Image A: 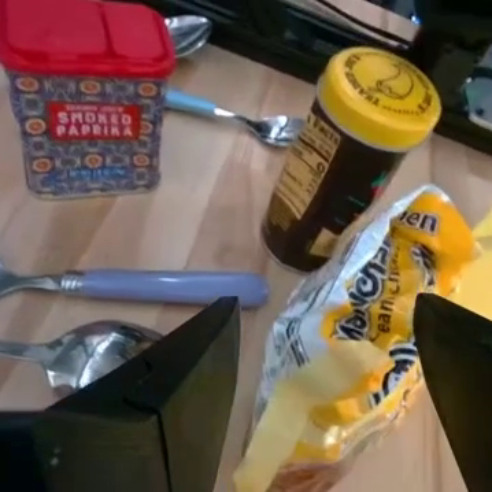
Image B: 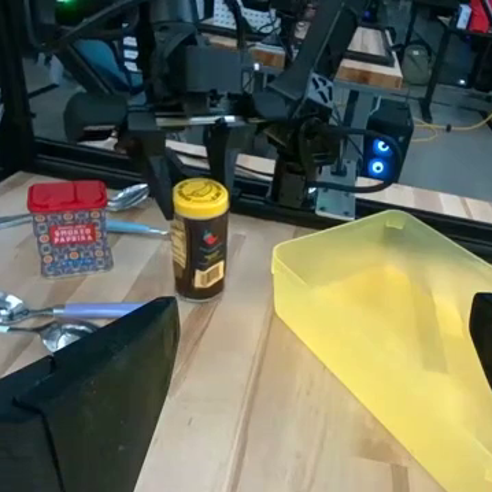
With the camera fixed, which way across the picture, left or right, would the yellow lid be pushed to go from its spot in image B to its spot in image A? right
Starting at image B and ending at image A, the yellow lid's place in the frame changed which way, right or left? right
